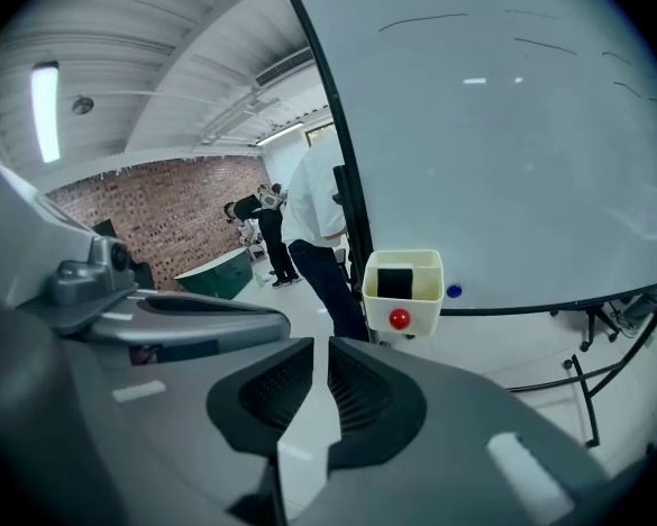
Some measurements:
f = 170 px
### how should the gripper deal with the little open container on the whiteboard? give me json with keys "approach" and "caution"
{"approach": "come in slowly from the front and grip the rim or sides gently", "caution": "don't knock it off the board or spill what's inside"}

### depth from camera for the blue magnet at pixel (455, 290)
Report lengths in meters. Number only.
0.28

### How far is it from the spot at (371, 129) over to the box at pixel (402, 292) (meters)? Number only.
0.25

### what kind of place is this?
it's an indoor workspace with a brick wall, a white ceiling and a pale shiny floor.

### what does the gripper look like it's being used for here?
it seems to be reaching toward the small container on the board, maybe to put something in or take something out.

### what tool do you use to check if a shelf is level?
a spirit level

